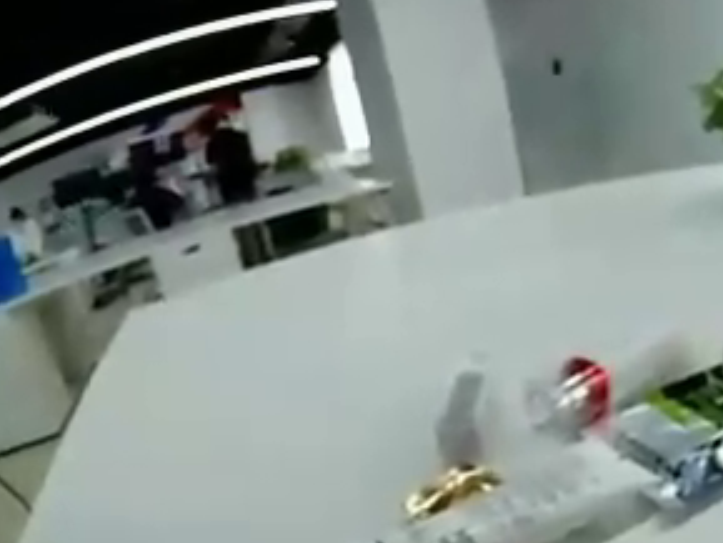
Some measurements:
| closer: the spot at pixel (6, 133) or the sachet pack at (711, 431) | The sachet pack at (711, 431). |
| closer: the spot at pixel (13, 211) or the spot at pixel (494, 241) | The spot at pixel (494, 241). |
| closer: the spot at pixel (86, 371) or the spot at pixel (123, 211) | The spot at pixel (86, 371). |
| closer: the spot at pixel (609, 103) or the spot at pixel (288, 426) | The spot at pixel (288, 426). |
